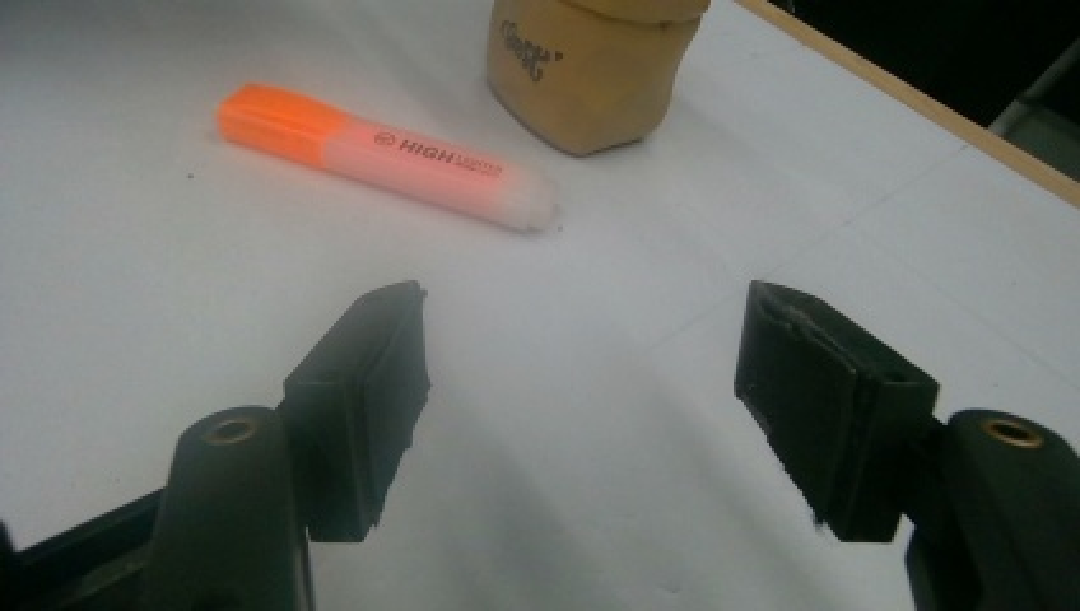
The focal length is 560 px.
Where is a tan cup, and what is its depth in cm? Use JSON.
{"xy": [582, 54], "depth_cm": 20.0}
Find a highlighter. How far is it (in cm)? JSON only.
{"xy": [278, 120], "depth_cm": 18.9}
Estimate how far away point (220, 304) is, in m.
0.153
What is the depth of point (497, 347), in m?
0.163
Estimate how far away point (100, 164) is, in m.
0.178
